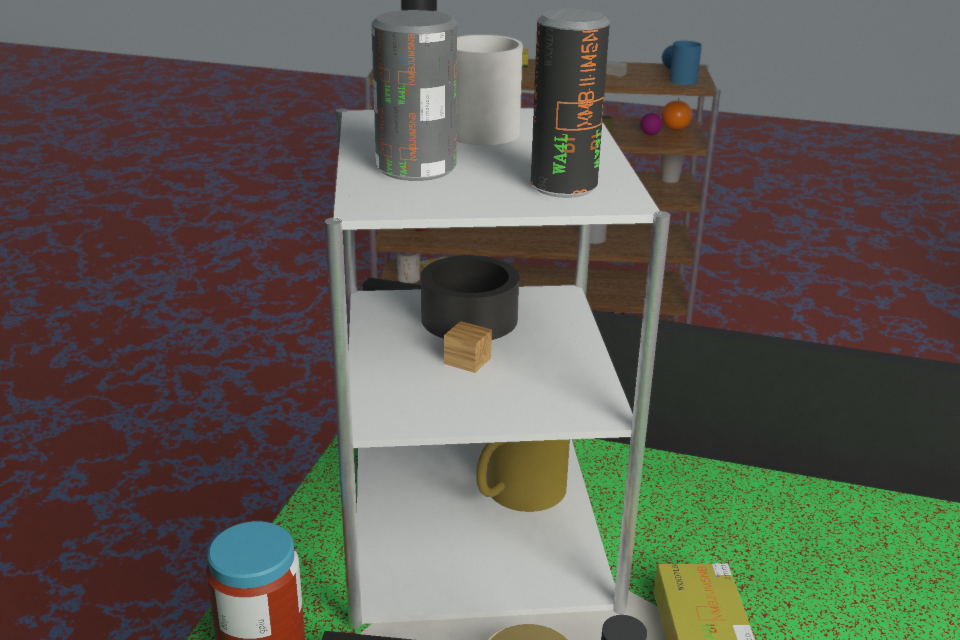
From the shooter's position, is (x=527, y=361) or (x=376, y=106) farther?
(x=527, y=361)

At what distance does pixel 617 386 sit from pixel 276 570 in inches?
13.14

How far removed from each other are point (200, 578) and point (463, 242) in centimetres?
114.4

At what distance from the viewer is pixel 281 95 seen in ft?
16.838

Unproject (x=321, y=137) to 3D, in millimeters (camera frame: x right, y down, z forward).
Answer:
(-698, -803, 4569)

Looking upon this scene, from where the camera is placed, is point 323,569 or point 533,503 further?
point 533,503

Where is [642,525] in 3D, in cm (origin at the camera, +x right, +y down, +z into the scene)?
(16.8, 21.2, 107.3)

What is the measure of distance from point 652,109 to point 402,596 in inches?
171.27

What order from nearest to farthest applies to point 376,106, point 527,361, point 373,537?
point 376,106
point 527,361
point 373,537

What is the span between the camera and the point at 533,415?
88.6 centimetres

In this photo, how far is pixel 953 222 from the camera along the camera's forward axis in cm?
382.3

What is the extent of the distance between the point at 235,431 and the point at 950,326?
2098 millimetres

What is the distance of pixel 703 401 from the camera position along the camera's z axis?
119.0cm

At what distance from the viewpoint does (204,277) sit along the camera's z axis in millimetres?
3316

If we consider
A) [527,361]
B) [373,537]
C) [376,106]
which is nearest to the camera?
[376,106]

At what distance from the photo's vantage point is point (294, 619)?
2.896ft

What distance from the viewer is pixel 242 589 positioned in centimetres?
84.3

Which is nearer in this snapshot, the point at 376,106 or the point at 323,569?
the point at 376,106

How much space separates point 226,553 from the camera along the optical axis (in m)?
0.858

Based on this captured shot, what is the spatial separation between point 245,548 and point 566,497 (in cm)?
37.1

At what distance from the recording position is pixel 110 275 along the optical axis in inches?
130.63

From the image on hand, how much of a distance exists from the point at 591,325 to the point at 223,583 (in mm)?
424

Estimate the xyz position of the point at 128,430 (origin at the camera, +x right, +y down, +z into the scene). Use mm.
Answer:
(-865, 272, 2555)
